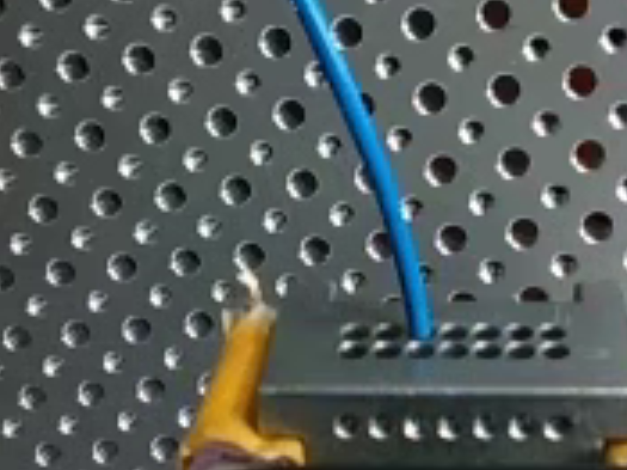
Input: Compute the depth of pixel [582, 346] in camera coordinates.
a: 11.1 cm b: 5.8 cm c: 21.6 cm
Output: a
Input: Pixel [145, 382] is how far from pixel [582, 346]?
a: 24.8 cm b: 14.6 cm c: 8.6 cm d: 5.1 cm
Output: a
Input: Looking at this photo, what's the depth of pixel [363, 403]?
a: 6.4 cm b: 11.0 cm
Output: b
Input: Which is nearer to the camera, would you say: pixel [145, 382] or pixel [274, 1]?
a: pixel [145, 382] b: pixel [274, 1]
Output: b
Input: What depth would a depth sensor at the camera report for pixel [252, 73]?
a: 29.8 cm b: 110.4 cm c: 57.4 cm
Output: a
